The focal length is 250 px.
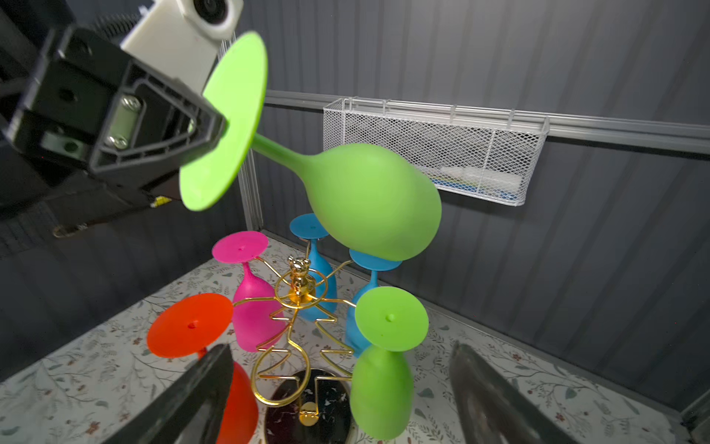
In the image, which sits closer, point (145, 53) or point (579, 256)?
point (145, 53)

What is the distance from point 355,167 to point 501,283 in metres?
0.58

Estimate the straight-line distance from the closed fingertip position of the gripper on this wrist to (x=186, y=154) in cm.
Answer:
11.1

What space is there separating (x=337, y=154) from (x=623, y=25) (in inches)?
19.22

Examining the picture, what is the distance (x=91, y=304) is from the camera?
0.63m

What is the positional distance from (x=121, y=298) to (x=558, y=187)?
1067 mm

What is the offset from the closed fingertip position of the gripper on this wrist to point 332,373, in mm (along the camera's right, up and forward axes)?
(-23, -243, 406)

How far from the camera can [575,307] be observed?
0.51 meters

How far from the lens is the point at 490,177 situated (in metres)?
0.42

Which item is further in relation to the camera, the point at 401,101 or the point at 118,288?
the point at 118,288

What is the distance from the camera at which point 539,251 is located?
0.51m

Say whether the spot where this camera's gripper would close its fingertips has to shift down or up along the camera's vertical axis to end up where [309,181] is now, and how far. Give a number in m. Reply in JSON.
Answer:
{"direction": "up", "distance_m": 0.072}

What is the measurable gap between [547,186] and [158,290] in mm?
965

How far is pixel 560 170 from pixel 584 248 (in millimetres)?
151

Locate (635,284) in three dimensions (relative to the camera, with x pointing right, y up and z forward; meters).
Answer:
(0.527, -0.113, 0.449)

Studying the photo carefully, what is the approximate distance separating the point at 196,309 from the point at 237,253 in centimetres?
9.5

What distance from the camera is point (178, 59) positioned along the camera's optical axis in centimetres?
16.5

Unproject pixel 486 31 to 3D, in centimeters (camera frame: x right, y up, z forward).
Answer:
(24.6, 29.9, 42.7)

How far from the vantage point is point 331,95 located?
2.063ft

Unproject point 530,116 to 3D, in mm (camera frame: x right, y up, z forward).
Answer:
(317, 161, 422)

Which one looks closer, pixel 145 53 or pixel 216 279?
pixel 145 53

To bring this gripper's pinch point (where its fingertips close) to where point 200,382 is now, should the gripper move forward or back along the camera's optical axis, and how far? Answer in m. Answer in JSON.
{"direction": "back", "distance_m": 0.020}

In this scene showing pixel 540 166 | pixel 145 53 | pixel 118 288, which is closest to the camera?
pixel 145 53

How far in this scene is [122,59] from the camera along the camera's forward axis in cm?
13.4

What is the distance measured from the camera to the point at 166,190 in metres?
0.15

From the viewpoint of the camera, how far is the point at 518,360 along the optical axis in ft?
1.79

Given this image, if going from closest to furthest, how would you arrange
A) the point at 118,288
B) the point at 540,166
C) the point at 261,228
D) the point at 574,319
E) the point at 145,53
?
1. the point at 145,53
2. the point at 540,166
3. the point at 574,319
4. the point at 118,288
5. the point at 261,228
